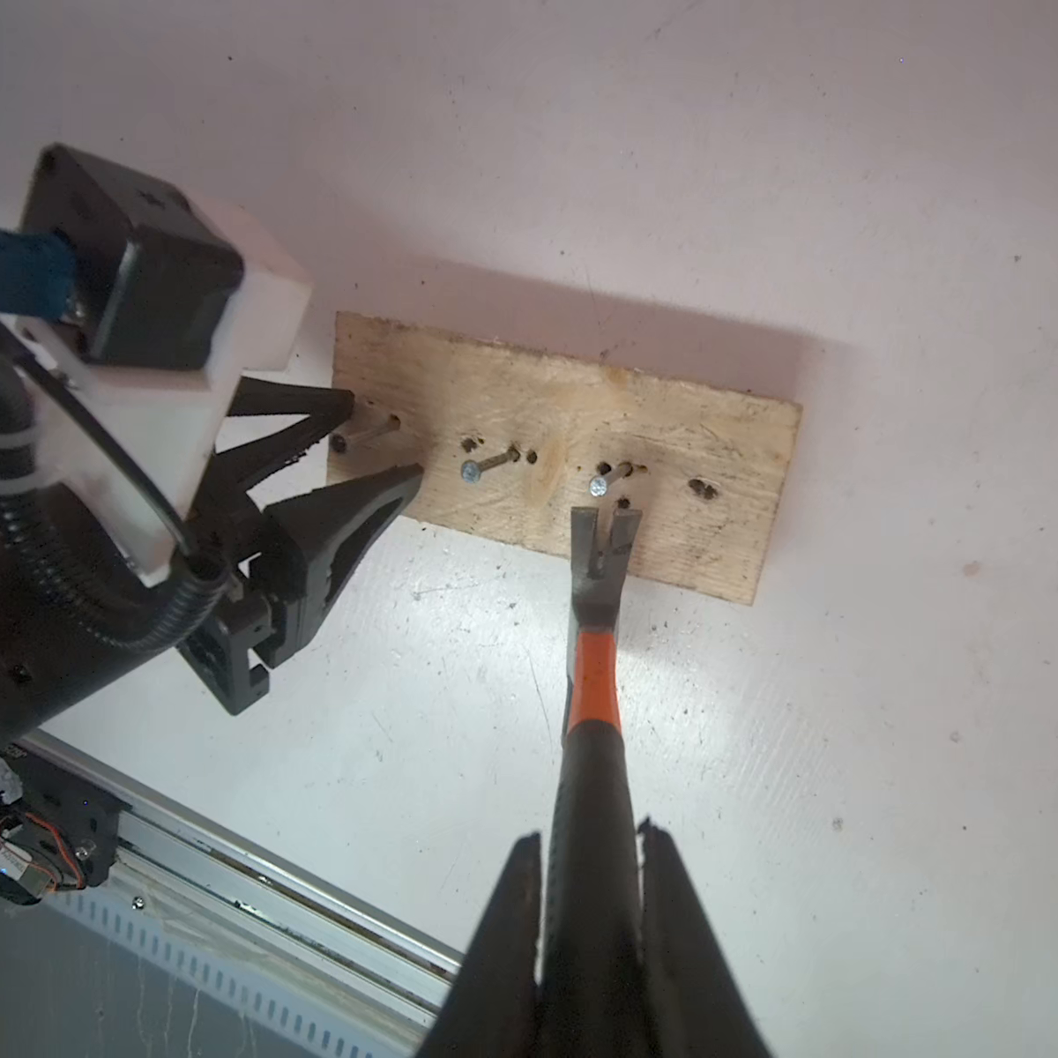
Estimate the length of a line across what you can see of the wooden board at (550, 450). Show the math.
Real size ~ 7.8 cm
Opposite edges: (530, 547), (571, 358)
Size in pixels = sqrt((571 - 530)**2 + (547 - 358)**2) = 193 px
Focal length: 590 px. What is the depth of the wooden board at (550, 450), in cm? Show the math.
Depth = focal length * real size / size in pixels = 590 * 7.8 / 193 = 23.8 cm
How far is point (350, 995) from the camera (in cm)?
39.6
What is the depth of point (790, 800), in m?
0.304
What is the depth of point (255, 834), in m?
0.389
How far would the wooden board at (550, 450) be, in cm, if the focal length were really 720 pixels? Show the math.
Depth = focal length * real size / size in pixels = 720 * 7.8 / 193 = 29.1 cm
